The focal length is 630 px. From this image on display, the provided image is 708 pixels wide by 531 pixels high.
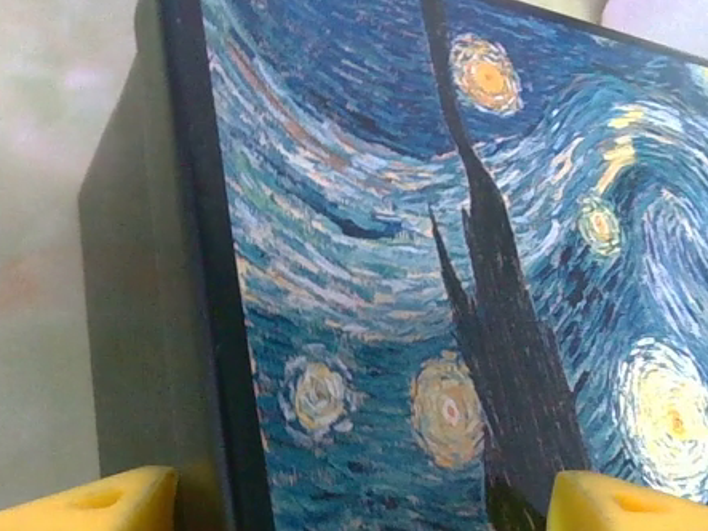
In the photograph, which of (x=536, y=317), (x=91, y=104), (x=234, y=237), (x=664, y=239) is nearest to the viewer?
(x=234, y=237)

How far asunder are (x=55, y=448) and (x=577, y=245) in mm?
118

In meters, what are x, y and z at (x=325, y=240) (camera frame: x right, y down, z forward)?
(-0.004, -0.003, 0.089)

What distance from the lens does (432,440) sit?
0.088m

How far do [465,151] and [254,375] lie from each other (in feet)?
0.182

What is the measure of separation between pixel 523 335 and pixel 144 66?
73mm

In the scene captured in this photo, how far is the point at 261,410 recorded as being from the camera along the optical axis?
7.7cm

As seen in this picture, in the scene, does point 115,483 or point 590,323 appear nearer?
point 115,483

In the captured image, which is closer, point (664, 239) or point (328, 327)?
point (328, 327)

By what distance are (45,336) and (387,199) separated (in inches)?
3.62

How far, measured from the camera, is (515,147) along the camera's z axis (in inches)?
4.56

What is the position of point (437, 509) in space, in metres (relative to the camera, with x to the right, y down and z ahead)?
(0.011, 0.033, 0.085)

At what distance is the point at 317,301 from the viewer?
0.085 m

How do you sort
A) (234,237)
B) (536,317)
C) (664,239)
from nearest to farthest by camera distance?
(234,237), (536,317), (664,239)

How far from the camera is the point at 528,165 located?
4.57 inches

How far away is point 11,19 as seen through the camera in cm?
16.0

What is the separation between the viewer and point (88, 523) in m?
0.073

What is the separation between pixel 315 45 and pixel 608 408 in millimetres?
78

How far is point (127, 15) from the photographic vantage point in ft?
0.585

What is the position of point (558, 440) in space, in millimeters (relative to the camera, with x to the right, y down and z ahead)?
(33, 28, 100)

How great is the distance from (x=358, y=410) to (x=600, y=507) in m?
0.032

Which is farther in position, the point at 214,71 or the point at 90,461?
the point at 90,461

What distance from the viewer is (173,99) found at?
0.085 meters
